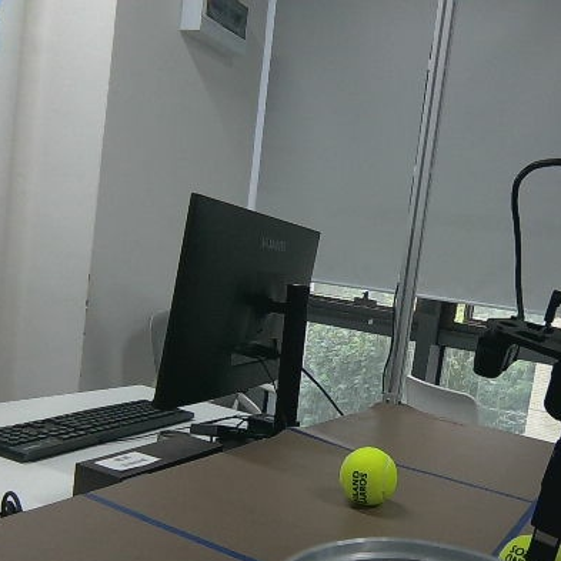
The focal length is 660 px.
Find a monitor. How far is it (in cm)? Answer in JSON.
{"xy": [240, 293], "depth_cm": 110.7}
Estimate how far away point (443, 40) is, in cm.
129.1
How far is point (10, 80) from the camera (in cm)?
215.4
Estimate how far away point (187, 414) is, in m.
1.42
